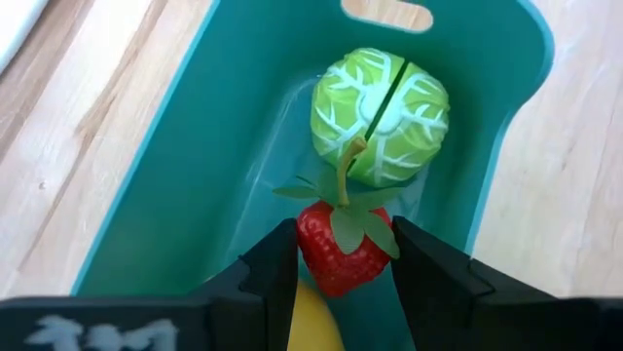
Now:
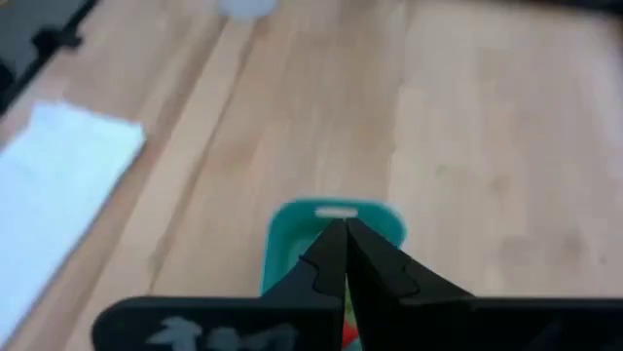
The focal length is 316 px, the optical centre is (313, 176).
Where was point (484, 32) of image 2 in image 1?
out of view
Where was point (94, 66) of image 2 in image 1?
out of view
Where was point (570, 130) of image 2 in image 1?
out of view
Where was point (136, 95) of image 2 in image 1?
out of view
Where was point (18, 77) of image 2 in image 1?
out of view
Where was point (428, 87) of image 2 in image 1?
out of view
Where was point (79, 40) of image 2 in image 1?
out of view
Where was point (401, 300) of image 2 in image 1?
on the gripper
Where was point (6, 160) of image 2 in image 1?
out of view
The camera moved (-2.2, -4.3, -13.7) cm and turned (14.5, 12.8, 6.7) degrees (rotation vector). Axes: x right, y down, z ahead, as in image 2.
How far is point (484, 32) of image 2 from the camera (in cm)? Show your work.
Same point in image 1: out of view, so can't triangulate
Depth: about 43.4 cm
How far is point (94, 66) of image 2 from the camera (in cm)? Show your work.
Same point in image 1: out of view, so can't triangulate
Depth: about 37.9 cm
